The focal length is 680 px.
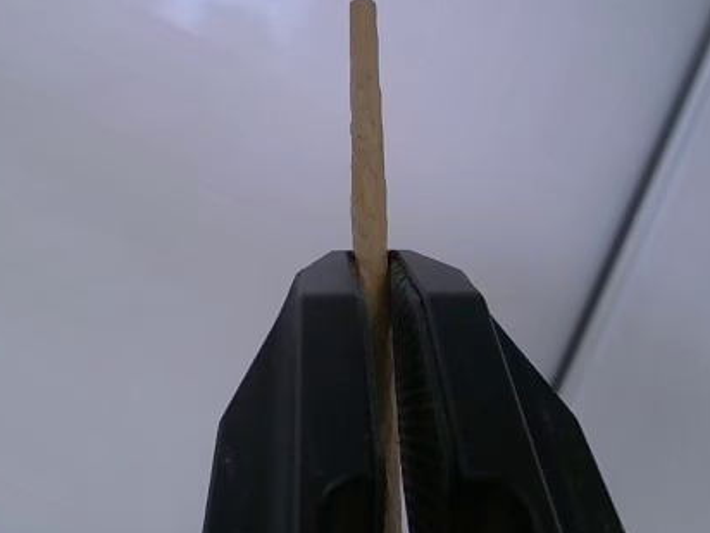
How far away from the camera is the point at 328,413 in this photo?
0.208ft

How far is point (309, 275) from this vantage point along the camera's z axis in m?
0.085

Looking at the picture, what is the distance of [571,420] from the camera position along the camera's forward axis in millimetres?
70

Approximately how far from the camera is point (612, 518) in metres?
0.064

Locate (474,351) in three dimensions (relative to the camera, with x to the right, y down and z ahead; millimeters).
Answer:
(12, 9, 72)

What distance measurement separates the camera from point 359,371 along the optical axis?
0.067 metres

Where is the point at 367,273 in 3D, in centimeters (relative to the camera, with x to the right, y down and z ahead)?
(0.2, 0.1, 9.1)

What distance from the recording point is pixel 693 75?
0.644m

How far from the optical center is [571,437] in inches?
2.71

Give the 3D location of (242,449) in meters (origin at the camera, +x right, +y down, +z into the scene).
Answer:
(-0.011, 0.017, 0.065)

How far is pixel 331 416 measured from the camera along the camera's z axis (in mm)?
63

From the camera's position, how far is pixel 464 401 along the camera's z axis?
67mm

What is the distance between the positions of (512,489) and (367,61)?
0.072 m
